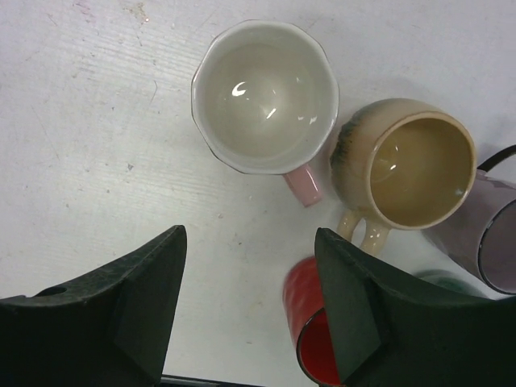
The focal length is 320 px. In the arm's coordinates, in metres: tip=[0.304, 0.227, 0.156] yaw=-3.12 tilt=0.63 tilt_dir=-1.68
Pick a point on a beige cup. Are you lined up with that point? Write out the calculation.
Beige cup: at (404, 157)
Spot straight below the gripper: (237, 173)
Gap right in the image ≈ 0.151 m
Gap up in the image ≈ 0.017 m
Image right, in the arm's axes = (cos(yaw), sin(yaw)) = (cos(-3.12), sin(-3.12)) = (-1.000, -0.022)
Image up, in the arm's axes = (-sin(yaw), cos(yaw)) = (0.022, -1.000)
Move = gap right · image right + gap up · image up = 0.151 · (-1.000, -0.022) + 0.017 · (0.022, -1.000) = (-0.151, -0.020) m
Goal = tip + move = (0.304, 0.227) + (-0.151, -0.020) = (0.153, 0.207) m
Distance to move = √((-0.151)² + (-0.020)²) = 0.152 m
Lined up (within 0.02 m)? 0.152 ≥ 0.02, so no
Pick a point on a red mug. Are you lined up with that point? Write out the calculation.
Red mug: at (303, 302)
Spot straight below the gripper: (237, 173)
Gap right in the image ≈ 0.053 m
Gap up in the image ≈ -0.101 m
Image right, in the arm's axes = (cos(yaw), sin(yaw)) = (cos(-3.12), sin(-3.12)) = (-1.000, -0.022)
Image up, in the arm's axes = (-sin(yaw), cos(yaw)) = (0.022, -1.000)
Move = gap right · image right + gap up · image up = 0.053 · (-1.000, -0.022) + (-0.101) · (0.022, -1.000) = (-0.055, 0.100) m
Goal = tip + move = (0.304, 0.227) + (-0.055, 0.100) = (0.249, 0.327) m
Distance to move = √((-0.055)² + 0.100²) = 0.114 m
Lined up (within 0.02 m)? 0.114 ≥ 0.02, so no
